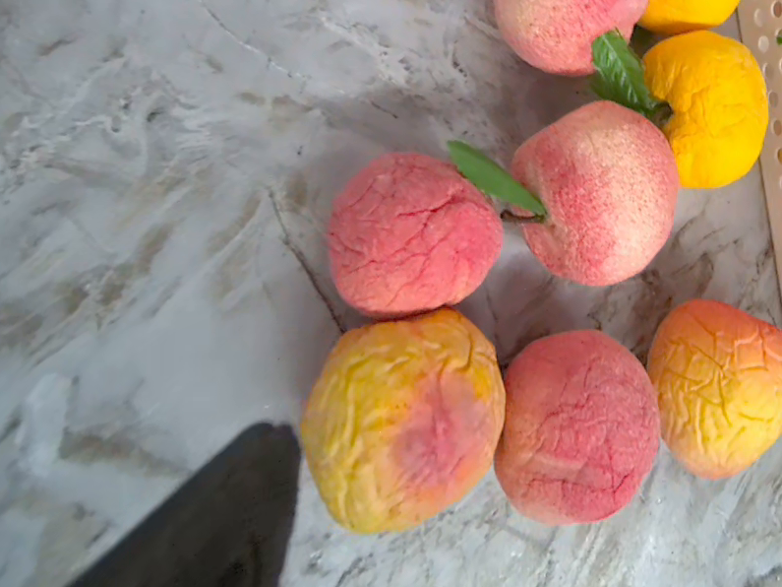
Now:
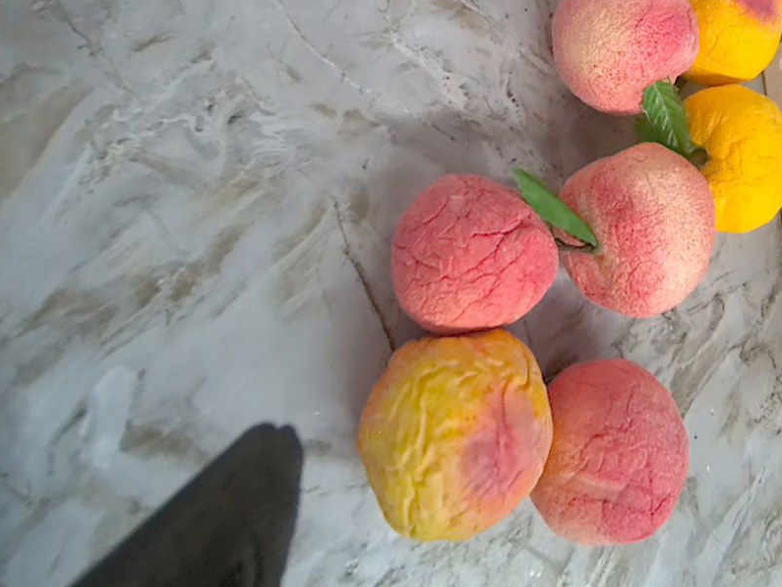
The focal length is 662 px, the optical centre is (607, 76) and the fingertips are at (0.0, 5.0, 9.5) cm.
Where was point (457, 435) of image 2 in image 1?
[386, 424]
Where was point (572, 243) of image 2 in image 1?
[522, 215]
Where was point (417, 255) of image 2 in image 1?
[344, 240]
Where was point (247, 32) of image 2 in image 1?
[160, 26]
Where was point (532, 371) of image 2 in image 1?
[476, 352]
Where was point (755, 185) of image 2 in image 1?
[723, 136]
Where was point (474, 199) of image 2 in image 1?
[401, 177]
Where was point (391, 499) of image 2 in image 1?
[328, 493]
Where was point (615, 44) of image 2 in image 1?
out of view
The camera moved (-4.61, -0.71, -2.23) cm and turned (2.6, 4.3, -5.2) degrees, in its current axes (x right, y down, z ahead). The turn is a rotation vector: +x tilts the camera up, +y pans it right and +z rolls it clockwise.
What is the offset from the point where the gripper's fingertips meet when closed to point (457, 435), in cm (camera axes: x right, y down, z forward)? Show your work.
In image 1: (386, 424)
Lens distortion: small
Without the rotation = (386, 424) rotated by (-2.6, -4.3, 5.2) degrees = (289, 450)
Shift in x = 289 - 457 = -168 px
Pixels from centre = 289 - 607 = -318 px
Depth = (focal length * move right - pixels from centre * move ahead) / shift = (662 * (-4.61) - (-318) * (-2.23)) / (-168) = (-3051.82 - 709.14) / (-168) = -3760.96 / (-168) = 22.4 cm
Right of the camera ≈ -5.1 cm
Down from the camera ≈ 11.3 cm
From the fingertips = (right, down, depth) - fingertips = (-5.1, 11.3, 22.4) - (0.0, 5.0, 9.5) = (-5.1, 6.3, 12.9) cm
Between the fingers? no
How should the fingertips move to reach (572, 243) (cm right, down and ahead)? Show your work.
In image 1: (522, 215)
Lens distortion: small
Without the rotation = (522, 215) rotated by (-2.6, -4.3, 5.2) degrees = (456, 238)
Shift in x = 456 - 572 = -116 px
Pixels from centre = 456 - 607 = -151 px
Depth = (focal length * move right - pixels from centre * move ahead) / shift = (662 * (-4.61) - (-151) * (-2.23)) / (-116) = (-3051.82 - 336.73) / (-116) = -3388.55 / (-116) = 29.2 cm
Right of the camera ≈ -1.5 cm
Down from the camera ≈ 6.9 cm
From the fingertips = (right, down, depth) - fingertips = (-1.5, 6.9, 29.2) - (0.0, 5.0, 9.5) = (-1.5, 1.9, 19.7) cm
Between the fingers? no
